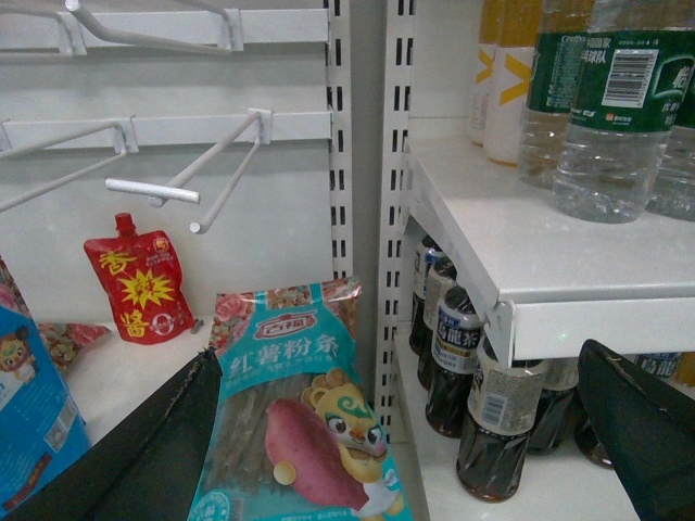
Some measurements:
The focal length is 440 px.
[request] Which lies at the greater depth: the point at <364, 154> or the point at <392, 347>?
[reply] The point at <392, 347> is the farther one.
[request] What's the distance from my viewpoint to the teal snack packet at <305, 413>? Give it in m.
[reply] Roughly 0.404 meters from the viewpoint.
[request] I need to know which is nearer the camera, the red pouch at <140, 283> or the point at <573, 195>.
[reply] The point at <573, 195> is in front.
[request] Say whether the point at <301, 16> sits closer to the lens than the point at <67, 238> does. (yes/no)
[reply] yes
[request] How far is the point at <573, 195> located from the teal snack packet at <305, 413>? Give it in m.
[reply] Close to 0.290 meters.
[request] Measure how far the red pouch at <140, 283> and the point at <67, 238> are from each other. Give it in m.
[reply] About 0.116 meters apart.
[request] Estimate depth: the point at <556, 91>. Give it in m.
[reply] The point at <556, 91> sits about 0.326 meters away.
